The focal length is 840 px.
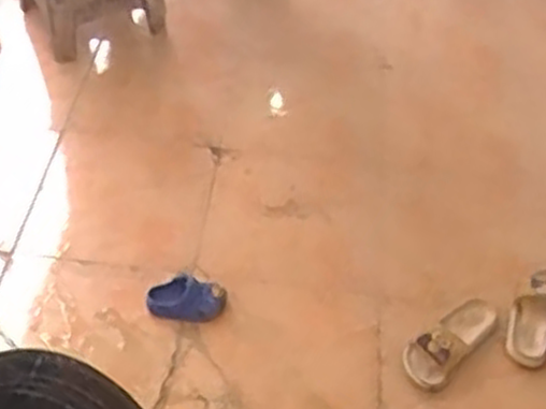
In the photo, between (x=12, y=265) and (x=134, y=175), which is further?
(x=134, y=175)

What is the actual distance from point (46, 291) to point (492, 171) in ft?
3.580

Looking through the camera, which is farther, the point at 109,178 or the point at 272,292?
the point at 109,178

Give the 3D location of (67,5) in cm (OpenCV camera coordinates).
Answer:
(-56.0, -54.0, 224.5)

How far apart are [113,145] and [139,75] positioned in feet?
0.887

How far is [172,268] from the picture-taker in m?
1.796

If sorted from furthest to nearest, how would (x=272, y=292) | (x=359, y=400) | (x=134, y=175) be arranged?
(x=134, y=175) > (x=272, y=292) > (x=359, y=400)

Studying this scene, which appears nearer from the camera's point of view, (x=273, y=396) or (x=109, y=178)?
(x=273, y=396)

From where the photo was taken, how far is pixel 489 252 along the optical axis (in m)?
1.878

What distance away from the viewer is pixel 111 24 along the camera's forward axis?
2.561 meters

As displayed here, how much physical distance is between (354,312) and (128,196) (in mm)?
611

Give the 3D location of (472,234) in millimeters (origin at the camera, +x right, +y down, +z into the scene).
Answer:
(448, 67, 1907)

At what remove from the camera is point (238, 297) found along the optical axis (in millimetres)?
1801

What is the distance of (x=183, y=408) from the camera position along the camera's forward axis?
1614 millimetres

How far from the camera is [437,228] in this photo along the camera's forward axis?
1.920m

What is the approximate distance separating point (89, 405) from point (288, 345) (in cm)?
81.8

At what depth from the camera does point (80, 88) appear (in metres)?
2.279

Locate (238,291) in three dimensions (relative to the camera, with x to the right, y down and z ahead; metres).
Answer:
(-0.075, 0.187, 1.810)

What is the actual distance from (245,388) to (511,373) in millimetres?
521

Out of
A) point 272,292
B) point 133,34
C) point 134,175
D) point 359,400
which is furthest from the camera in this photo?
point 133,34

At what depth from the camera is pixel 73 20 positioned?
7.342 feet

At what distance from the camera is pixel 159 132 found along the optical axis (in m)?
2.123

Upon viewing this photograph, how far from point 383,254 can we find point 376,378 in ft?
1.042
